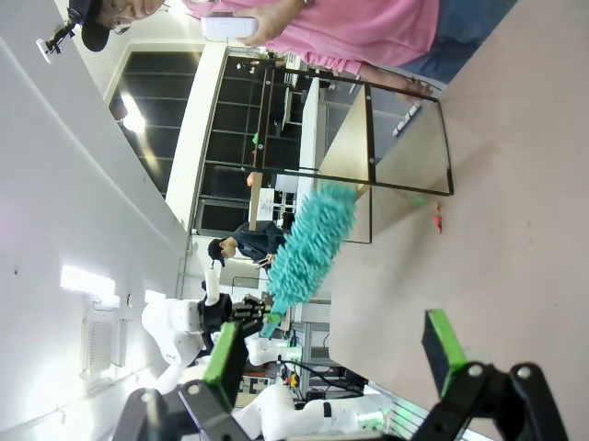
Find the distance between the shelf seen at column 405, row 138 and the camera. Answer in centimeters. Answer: 70.2 cm
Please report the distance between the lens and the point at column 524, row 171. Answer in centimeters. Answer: 34.4 cm
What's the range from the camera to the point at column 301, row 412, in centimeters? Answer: 89.0 cm
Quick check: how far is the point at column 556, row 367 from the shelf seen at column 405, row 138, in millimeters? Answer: 574 mm
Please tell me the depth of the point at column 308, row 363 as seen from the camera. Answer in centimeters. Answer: 225.4 cm
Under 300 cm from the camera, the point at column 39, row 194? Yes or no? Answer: Yes
